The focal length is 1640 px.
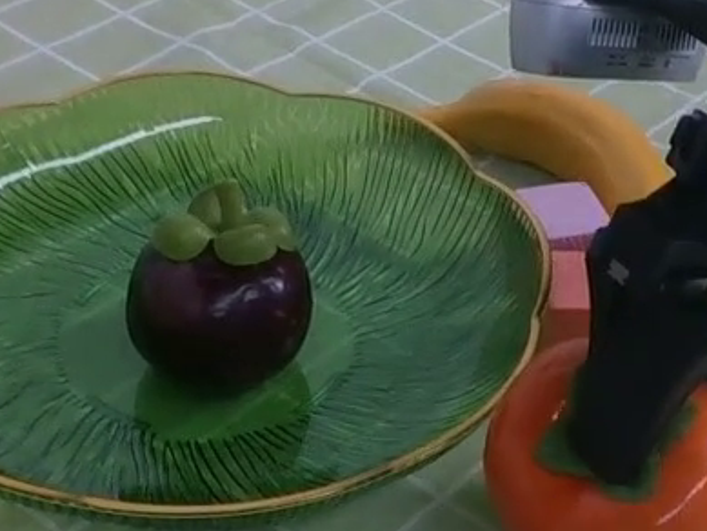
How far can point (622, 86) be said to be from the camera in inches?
29.18

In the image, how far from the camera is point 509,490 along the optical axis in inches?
19.68

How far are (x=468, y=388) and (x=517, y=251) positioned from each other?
6.6 cm

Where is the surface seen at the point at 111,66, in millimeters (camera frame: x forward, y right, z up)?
(735, -103, 85)

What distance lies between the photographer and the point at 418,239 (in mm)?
625

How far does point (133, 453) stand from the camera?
54.5 centimetres

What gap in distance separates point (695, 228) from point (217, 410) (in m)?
0.19

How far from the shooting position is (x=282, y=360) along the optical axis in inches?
21.96

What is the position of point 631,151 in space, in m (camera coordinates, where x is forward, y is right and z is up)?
(0.637, 0.108, 0.045)

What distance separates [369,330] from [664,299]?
0.17 meters

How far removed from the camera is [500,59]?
754 millimetres

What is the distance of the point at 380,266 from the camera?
2.048ft

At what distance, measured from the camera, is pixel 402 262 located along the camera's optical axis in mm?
621

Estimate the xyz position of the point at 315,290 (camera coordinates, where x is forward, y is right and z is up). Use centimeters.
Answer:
(61.8, -1.4, -0.9)

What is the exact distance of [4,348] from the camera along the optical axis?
1.921 feet
